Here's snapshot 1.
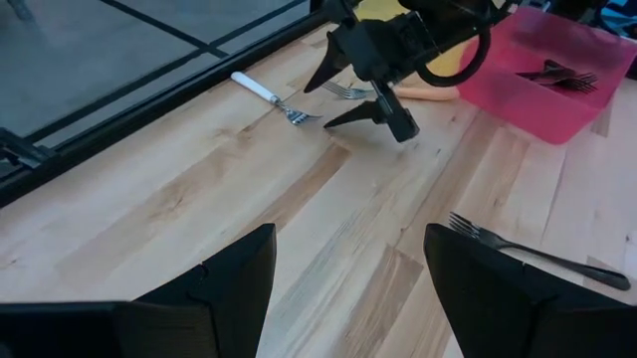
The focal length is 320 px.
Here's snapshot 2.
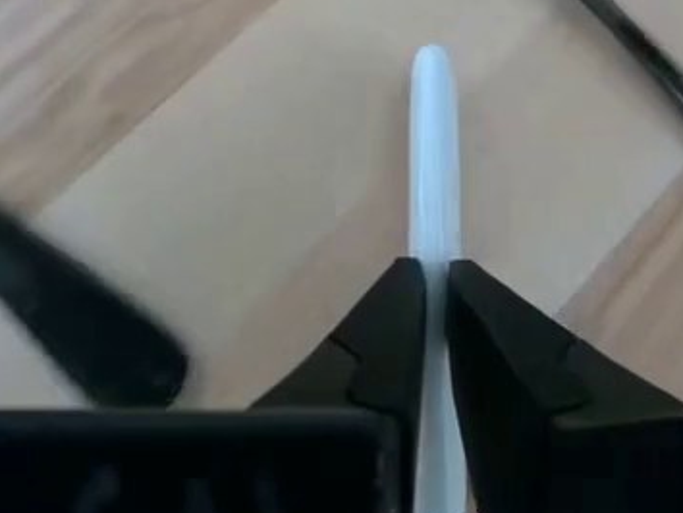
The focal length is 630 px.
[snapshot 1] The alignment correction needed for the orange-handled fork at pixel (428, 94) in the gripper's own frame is 14.3 cm right and 1.5 cm up.
